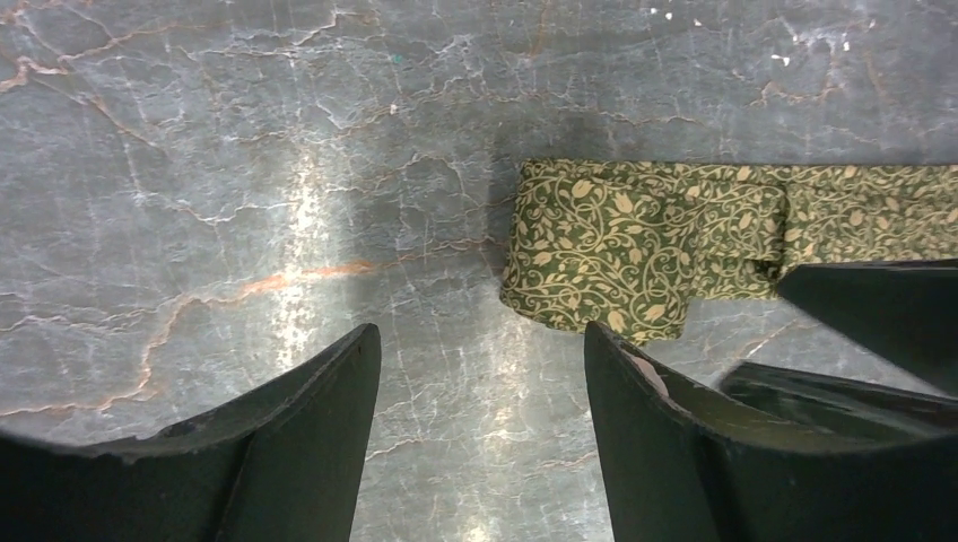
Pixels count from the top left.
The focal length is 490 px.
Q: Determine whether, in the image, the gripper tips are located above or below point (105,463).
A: In the image, the gripper tips are above point (105,463).
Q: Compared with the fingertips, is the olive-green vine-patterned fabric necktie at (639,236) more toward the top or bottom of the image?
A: The olive-green vine-patterned fabric necktie at (639,236) is closer to the top edge than the fingertips.
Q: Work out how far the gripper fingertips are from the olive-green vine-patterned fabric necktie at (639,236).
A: Distance is 6.5 cm.
